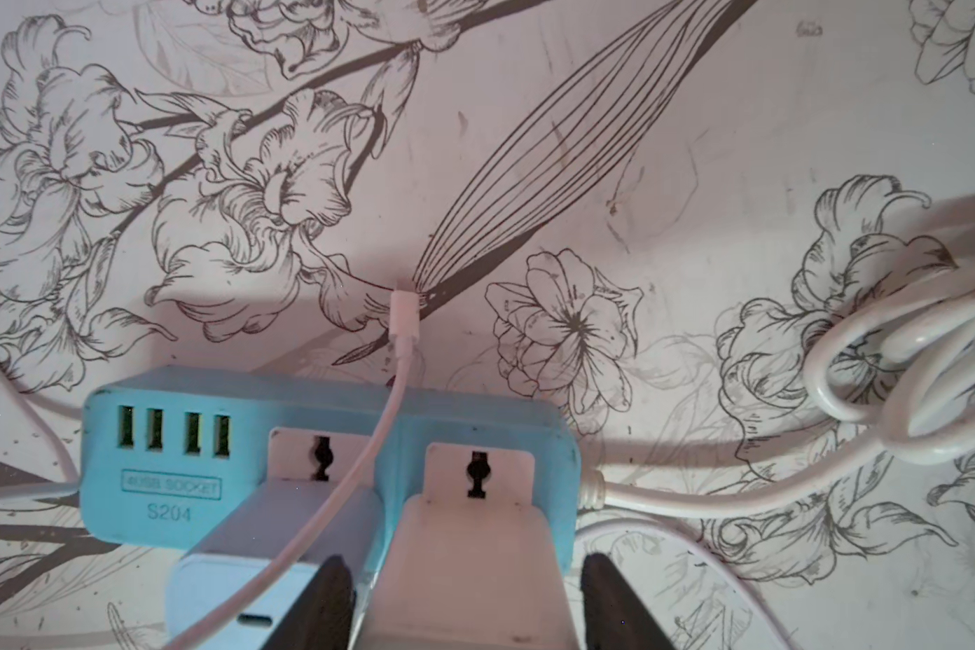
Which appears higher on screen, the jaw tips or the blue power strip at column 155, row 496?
The blue power strip at column 155, row 496.

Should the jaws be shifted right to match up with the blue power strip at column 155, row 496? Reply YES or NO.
NO.

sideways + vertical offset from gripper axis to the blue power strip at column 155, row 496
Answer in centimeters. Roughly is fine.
Left: 10 cm, down: 3 cm.

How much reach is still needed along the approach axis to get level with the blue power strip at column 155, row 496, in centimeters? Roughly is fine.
Approximately 5 cm.

